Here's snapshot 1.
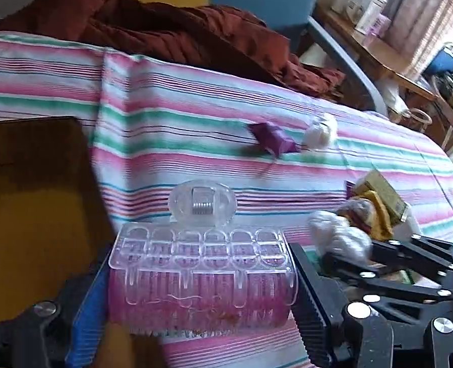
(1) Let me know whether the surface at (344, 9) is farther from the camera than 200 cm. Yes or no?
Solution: No.
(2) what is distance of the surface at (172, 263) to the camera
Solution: About 10.2 cm.
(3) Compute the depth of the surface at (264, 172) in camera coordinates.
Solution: About 35.8 cm.
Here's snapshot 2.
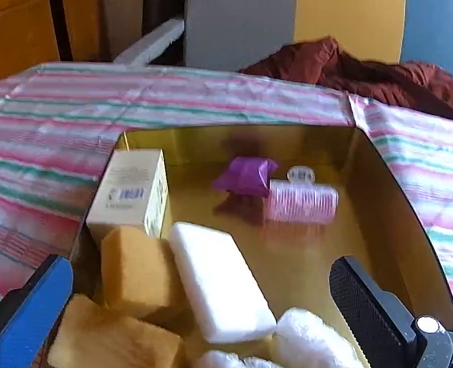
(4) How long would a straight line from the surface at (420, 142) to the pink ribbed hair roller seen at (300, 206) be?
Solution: About 28.8 cm.
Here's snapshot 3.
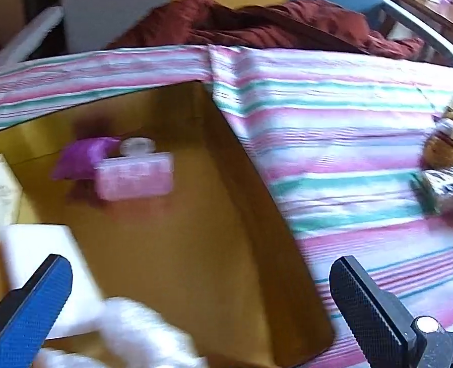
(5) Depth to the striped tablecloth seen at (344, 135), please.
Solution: About 34.3 cm.
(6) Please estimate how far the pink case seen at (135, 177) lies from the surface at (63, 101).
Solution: About 22.9 cm.
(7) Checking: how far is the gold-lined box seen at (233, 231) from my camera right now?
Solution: About 25.5 cm.
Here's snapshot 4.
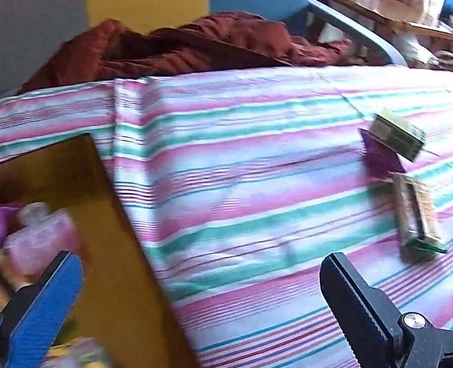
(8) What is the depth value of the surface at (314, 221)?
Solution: About 29.4 cm.
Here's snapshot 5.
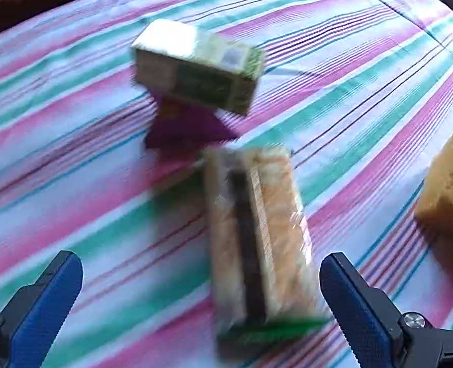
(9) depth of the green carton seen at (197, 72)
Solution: About 15.5 cm.
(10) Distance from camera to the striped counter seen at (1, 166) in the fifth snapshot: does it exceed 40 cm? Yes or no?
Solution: No.
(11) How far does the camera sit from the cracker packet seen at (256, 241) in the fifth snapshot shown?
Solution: About 14.6 cm.
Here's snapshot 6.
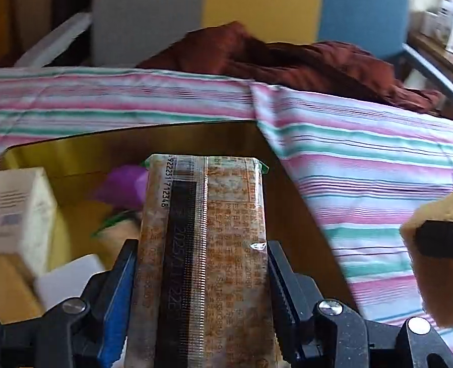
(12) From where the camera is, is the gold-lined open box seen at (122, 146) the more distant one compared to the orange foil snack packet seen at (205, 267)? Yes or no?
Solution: Yes.
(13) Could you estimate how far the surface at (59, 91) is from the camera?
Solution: About 44.0 cm.
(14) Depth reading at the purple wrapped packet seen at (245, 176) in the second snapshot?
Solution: About 30.4 cm.
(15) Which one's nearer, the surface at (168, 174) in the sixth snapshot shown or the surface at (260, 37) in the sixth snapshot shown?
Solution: The surface at (168, 174) in the sixth snapshot shown.
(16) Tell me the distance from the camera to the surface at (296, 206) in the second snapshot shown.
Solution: About 27.5 cm.
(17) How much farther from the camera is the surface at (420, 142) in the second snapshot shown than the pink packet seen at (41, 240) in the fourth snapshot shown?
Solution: 19.6 cm.
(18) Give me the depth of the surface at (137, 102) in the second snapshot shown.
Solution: About 48.2 cm.
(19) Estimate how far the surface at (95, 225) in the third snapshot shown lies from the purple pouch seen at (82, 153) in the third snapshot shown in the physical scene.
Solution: About 7.0 cm.
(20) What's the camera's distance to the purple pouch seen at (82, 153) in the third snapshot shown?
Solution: About 26.8 cm.
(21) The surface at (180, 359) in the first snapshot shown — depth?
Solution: About 19.6 cm.
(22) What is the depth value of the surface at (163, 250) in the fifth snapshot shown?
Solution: About 16.0 cm.
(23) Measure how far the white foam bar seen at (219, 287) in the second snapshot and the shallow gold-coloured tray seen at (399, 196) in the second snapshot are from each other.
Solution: About 18.6 cm.
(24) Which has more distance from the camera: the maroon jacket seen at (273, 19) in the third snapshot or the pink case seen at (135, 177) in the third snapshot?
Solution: The maroon jacket.
